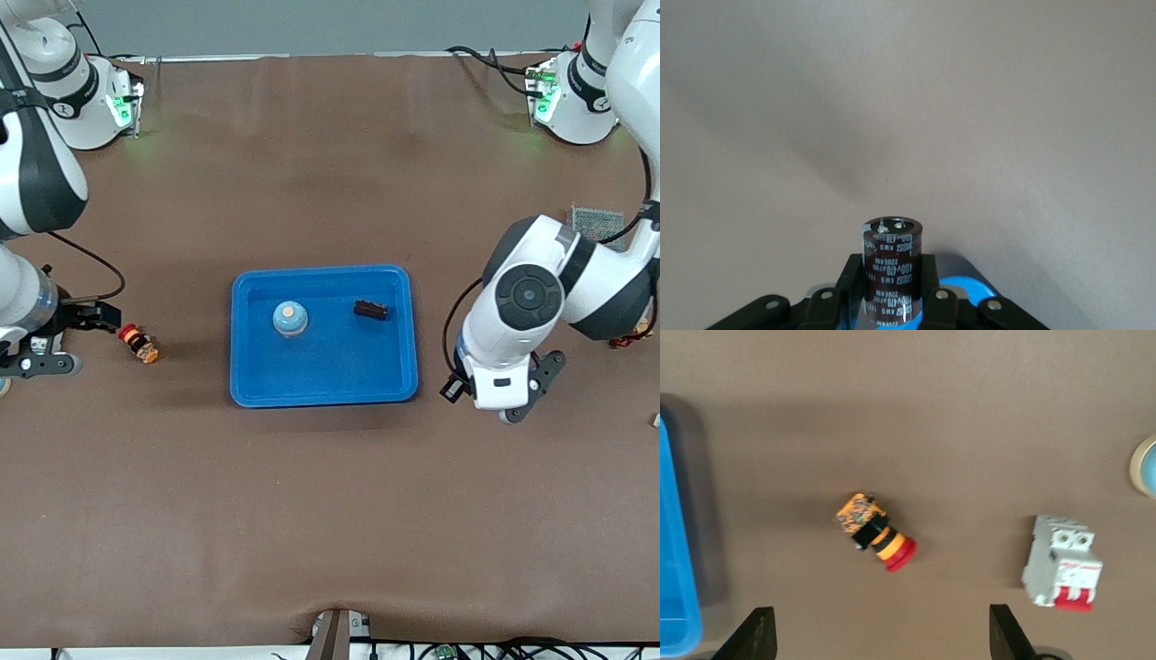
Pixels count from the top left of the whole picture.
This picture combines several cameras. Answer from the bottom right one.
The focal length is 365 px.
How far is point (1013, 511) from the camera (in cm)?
35.6
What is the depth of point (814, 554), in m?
0.367
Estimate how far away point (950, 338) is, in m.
0.312
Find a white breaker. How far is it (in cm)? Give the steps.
Location: (1062, 562)
Opposite edges: (1029, 556), (1101, 573)
Size in the image = √((1101 − 1029)² + (573 − 556)²) = 74 px
Actual size ≈ 6.7 cm
Distance = focal length × actual size / size in the image = 365 × 6.7 / 74 = 33.0 cm
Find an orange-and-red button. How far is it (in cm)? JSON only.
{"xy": [876, 532], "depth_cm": 32.9}
